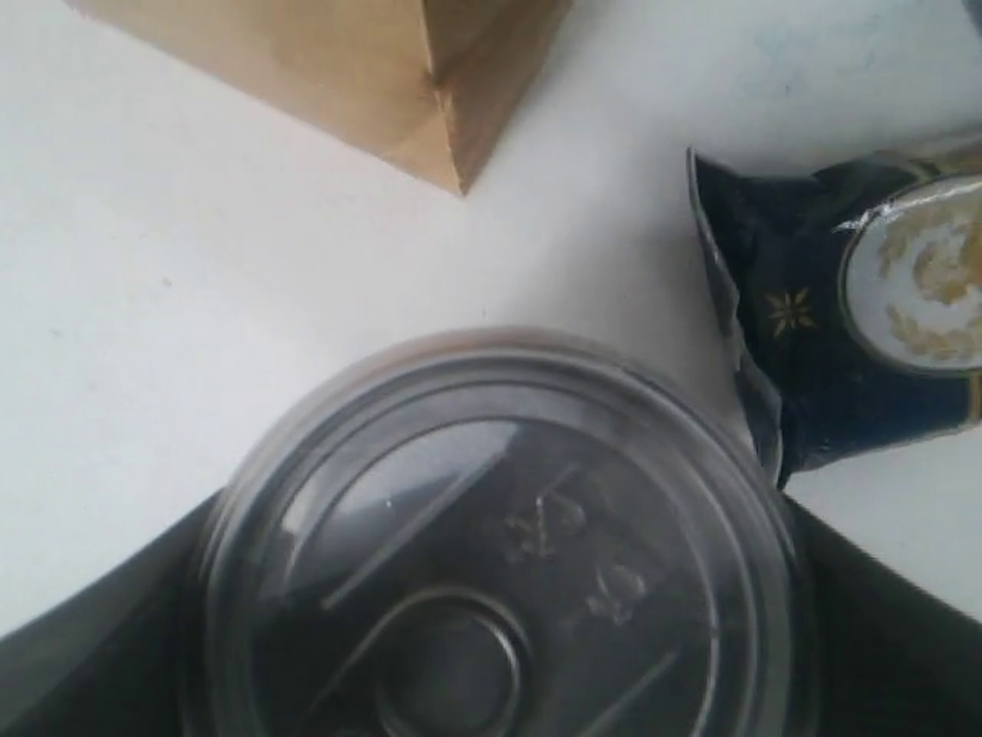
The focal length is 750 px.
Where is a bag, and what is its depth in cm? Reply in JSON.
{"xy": [844, 269], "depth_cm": 19.9}
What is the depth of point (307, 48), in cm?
15.6
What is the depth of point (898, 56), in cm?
24.8
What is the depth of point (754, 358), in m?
0.205
